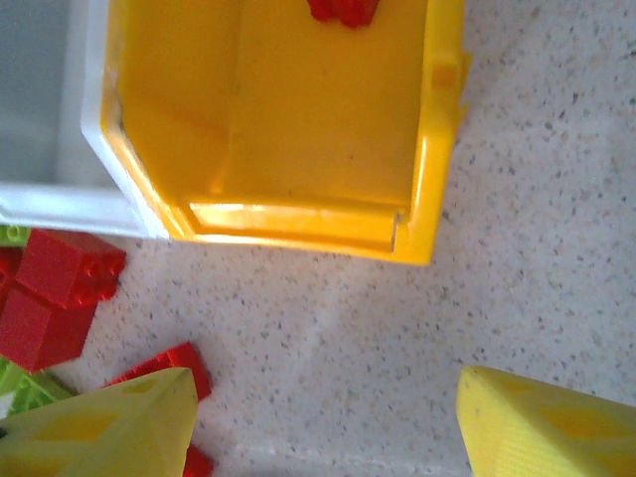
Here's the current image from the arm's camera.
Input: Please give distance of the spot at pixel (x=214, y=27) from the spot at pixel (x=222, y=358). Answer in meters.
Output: 0.169 meters
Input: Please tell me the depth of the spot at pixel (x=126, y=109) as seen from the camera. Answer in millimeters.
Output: 139 millimeters
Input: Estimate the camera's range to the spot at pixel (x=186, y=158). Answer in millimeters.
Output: 174 millimeters
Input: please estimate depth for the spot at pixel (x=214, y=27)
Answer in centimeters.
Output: 18.4 centimeters
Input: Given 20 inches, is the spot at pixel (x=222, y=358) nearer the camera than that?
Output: yes
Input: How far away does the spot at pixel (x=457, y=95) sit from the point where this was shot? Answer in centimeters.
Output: 11.1 centimeters
